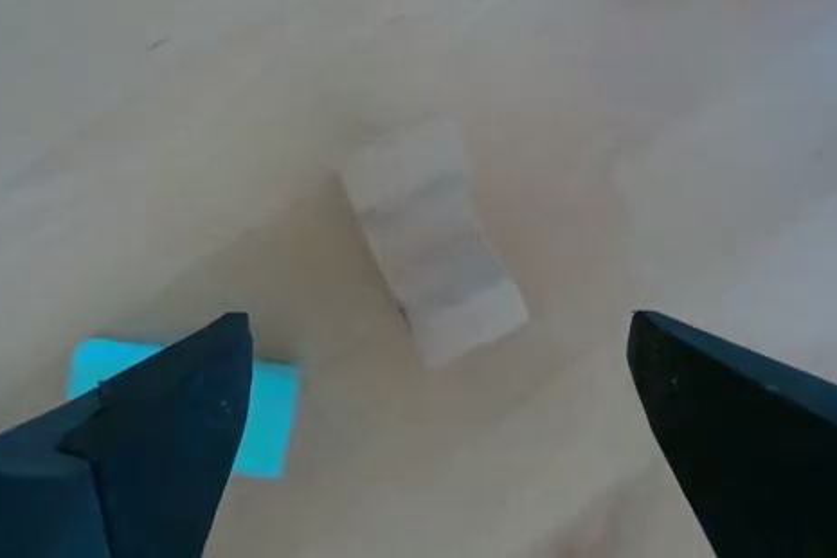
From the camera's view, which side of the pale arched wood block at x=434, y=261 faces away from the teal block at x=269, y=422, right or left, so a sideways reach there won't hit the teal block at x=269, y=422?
right

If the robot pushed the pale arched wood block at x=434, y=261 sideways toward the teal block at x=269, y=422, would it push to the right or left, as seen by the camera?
left

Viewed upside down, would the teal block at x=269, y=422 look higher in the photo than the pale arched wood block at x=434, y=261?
yes

